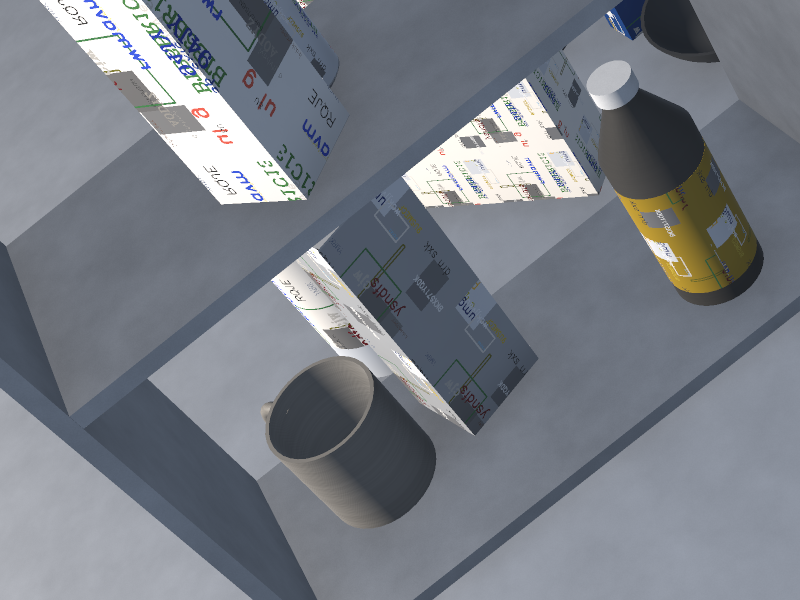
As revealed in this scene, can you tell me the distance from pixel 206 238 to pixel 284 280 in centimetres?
24.5

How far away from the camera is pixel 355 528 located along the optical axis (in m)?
1.073

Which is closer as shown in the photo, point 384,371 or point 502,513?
point 502,513

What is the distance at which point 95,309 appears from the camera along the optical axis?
0.868 metres

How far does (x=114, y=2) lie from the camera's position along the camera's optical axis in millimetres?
739

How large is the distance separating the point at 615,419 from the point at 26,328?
0.400 meters

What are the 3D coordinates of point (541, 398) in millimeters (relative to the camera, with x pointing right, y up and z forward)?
(101, -71, 1059)

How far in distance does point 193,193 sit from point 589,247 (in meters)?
0.359

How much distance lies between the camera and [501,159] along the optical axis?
118.1cm

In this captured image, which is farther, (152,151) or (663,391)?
(663,391)

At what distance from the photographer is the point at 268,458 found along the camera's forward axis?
3.884ft

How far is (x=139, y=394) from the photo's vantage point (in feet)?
3.304

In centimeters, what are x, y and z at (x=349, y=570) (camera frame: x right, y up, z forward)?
(-3.6, -19.2, 105.1)

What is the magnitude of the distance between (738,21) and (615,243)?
0.638 feet

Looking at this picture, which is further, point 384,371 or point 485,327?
point 384,371

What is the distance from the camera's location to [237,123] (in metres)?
0.789

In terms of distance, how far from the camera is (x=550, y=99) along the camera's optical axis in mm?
1118

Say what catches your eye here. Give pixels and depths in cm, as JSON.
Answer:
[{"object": "mug", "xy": [367, 458], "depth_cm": 101.5}, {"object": "box", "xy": [421, 307], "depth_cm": 99.7}]
